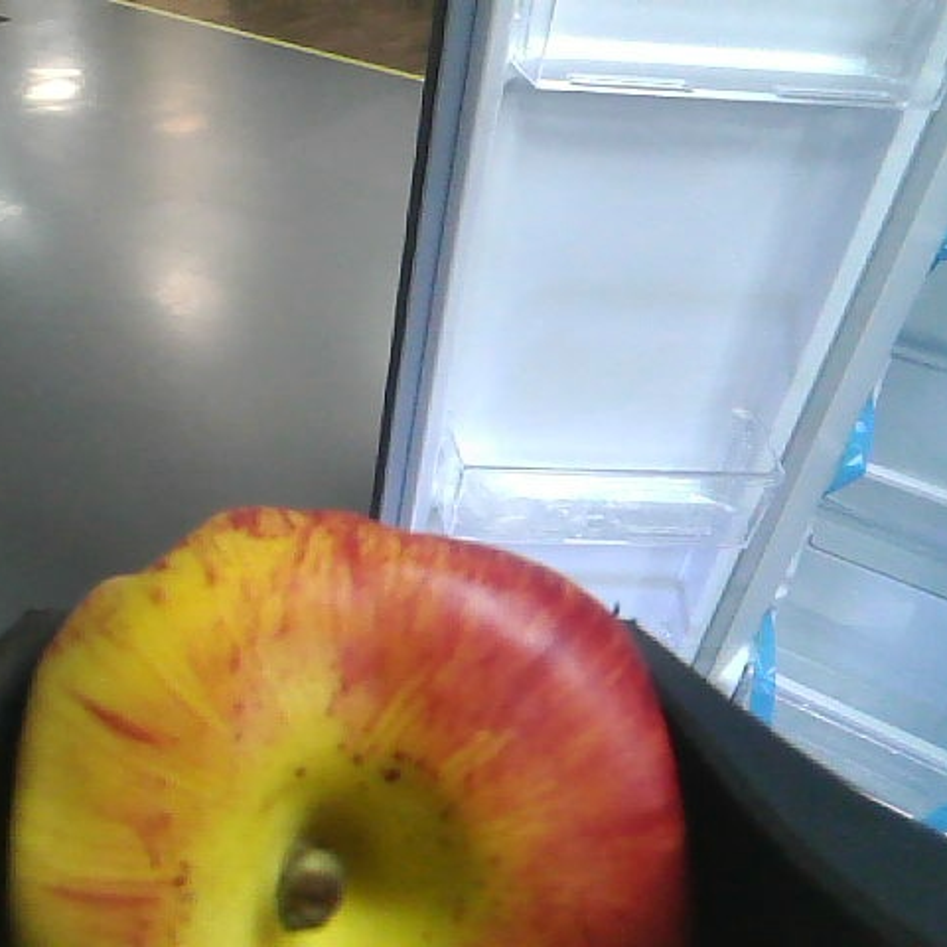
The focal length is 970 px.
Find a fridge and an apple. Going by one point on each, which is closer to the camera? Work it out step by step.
Fridge: at (677, 385), depth ≈ 82.2 cm
Apple: at (330, 728), depth ≈ 8.6 cm
Depths: 8.6 < 82.2
Answer: apple
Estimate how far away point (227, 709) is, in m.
0.084
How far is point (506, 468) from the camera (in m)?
0.818
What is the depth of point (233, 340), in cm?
238.1
